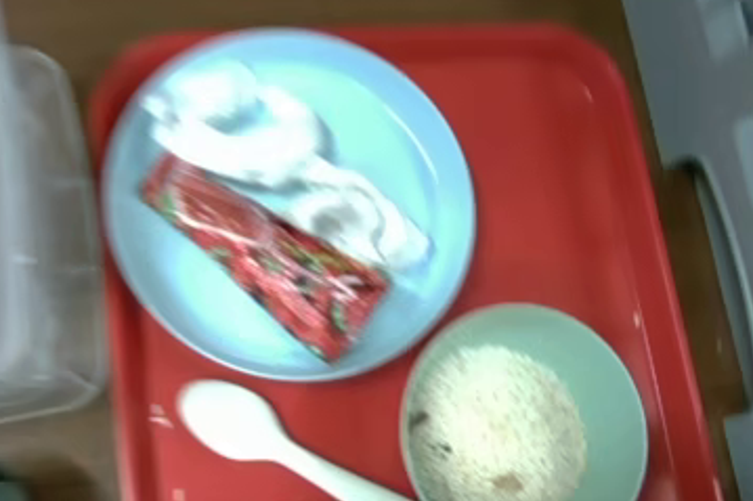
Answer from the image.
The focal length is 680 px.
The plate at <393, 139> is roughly 18 centimeters across.
